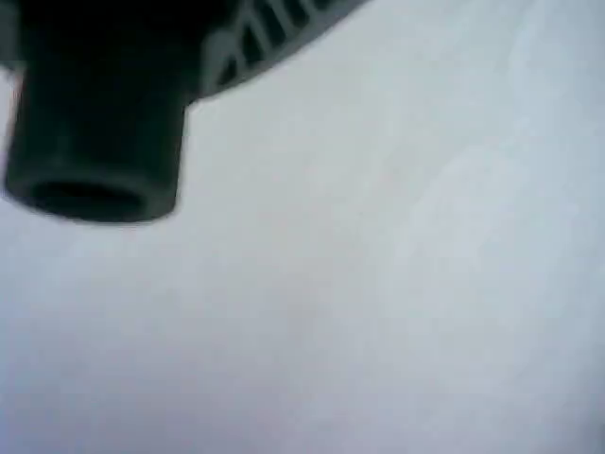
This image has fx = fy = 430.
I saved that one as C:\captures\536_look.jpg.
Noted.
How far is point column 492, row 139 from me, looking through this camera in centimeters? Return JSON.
{"answer_cm": 24.0}
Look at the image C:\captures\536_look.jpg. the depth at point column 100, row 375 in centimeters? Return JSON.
{"answer_cm": 25.2}
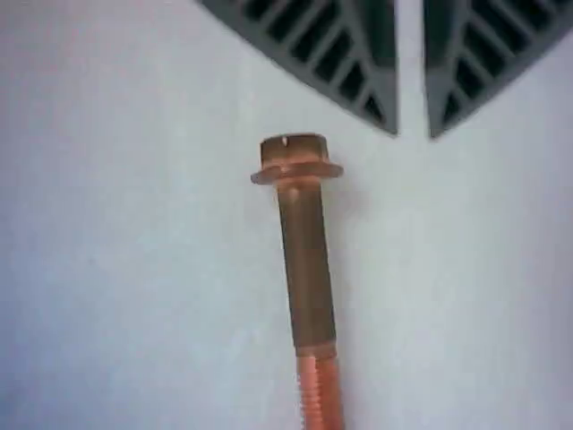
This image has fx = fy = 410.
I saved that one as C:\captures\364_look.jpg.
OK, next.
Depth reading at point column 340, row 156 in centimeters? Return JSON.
{"answer_cm": 19.4}
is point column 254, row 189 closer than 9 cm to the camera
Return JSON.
{"answer": false}
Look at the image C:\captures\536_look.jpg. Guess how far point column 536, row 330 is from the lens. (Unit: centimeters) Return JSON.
{"answer_cm": 24.4}
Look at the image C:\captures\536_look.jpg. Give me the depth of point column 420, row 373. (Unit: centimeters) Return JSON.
{"answer_cm": 24.7}
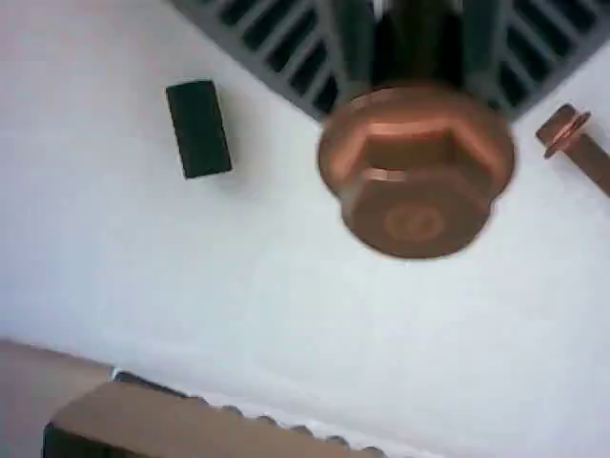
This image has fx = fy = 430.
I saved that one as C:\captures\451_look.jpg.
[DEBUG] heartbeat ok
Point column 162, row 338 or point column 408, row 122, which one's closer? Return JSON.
{"answer": "point column 408, row 122"}
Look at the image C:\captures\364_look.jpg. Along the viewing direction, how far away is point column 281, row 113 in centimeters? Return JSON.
{"answer_cm": 19.2}
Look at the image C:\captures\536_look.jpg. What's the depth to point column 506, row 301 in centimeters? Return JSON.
{"answer_cm": 24.4}
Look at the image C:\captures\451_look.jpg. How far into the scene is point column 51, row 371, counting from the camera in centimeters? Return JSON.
{"answer_cm": 27.1}
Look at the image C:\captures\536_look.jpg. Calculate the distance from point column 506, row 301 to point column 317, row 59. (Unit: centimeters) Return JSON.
{"answer_cm": 17.3}
